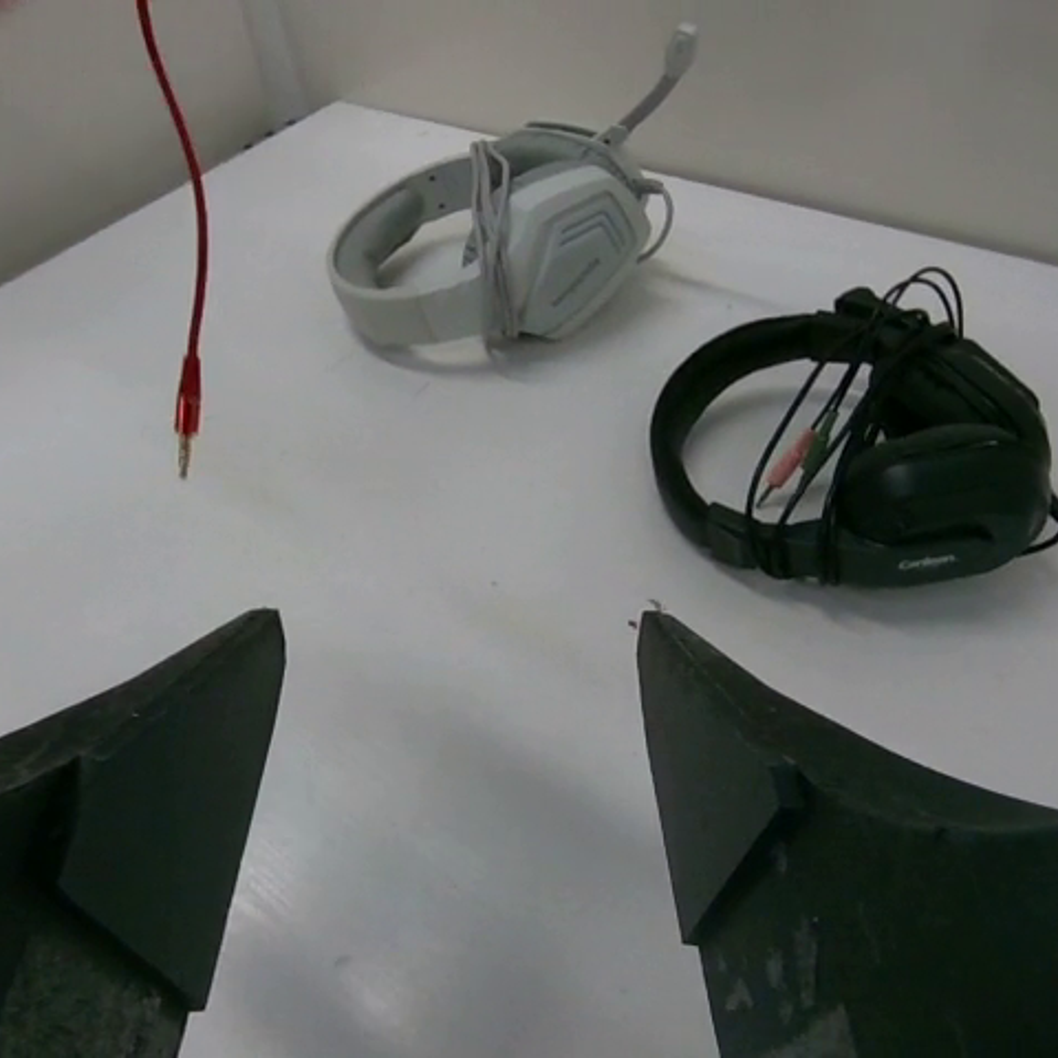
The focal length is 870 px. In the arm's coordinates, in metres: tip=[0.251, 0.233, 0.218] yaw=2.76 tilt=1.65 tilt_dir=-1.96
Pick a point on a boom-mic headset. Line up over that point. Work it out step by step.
Boom-mic headset: at (503, 232)
Going straight down, the gripper lands at: (536, 1000)
Offset right in the picture ≈ 0.001 m
Offset up in the picture ≈ 0.372 m
Picture right, in the arm's axes = (cos(yaw), sin(yaw)) = (cos(2.76), sin(2.76)) = (-0.928, 0.372)
Picture up, in the arm's axes = (-sin(yaw), cos(yaw)) = (-0.372, -0.928)
Move = offset right × picture right + offset up × picture up = 0.001 × (-0.928, 0.372) + 0.372 × (-0.372, -0.928) = (-0.139, -0.345) m
Goal = tip + move = (0.251, 0.233) + (-0.139, -0.345) = (0.112, -0.112) m
Length of the move = √((-0.139)² + (-0.345)²) = 0.372 m
Lined up before the move (within 0.02 m)? 0.372 ≥ 0.02, so no
